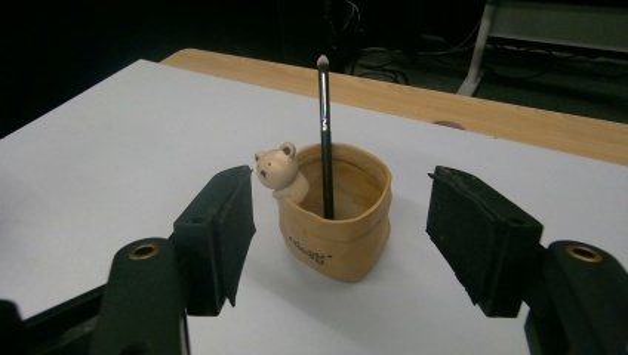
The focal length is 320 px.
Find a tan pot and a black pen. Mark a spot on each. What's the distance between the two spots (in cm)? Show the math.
Tan pot: at (338, 244), depth ≈ 20.3 cm
Black pen: at (328, 148), depth ≈ 22.8 cm
Gap across the image ≈ 6.3 cm
Depth gap = 22.8 - 20.3 = 2.5 cm
Distance = √(gap across the image² + depth gap²) = √(6.3² + 2.5²) = 6.8 cm
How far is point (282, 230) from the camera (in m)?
0.24
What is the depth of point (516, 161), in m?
0.30
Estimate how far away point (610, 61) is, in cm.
156.6
